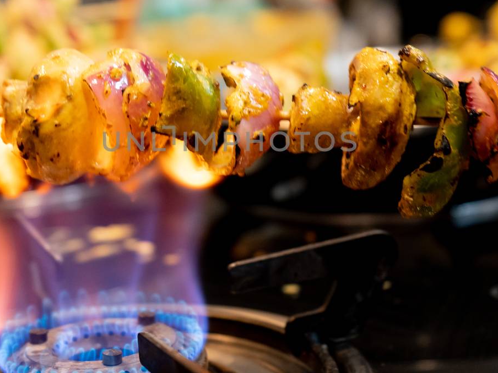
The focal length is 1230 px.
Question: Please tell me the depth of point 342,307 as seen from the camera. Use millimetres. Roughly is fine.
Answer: Point 342,307 sits 483 millimeters from the camera.

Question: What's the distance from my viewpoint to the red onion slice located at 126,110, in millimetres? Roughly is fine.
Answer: The red onion slice located at 126,110 sits 433 millimeters from the camera.

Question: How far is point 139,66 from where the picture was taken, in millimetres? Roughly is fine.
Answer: The distance between the lens and point 139,66 is 437 millimeters.

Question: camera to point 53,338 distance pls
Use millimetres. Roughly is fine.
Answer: In this image, the depth of point 53,338 is roughly 469 millimeters.

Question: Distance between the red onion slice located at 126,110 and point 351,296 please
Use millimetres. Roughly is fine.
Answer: Taking depth into account, the red onion slice located at 126,110 and point 351,296 are 122 millimeters apart.

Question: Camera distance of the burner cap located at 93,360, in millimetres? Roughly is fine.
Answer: In this image, the depth of the burner cap located at 93,360 is roughly 454 millimeters.

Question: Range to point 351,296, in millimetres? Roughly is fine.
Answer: The depth at point 351,296 is 483 millimeters.

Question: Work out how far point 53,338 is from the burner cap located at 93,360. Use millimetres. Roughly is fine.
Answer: The Euclidean distance from point 53,338 to the burner cap located at 93,360 measures 23 millimeters.

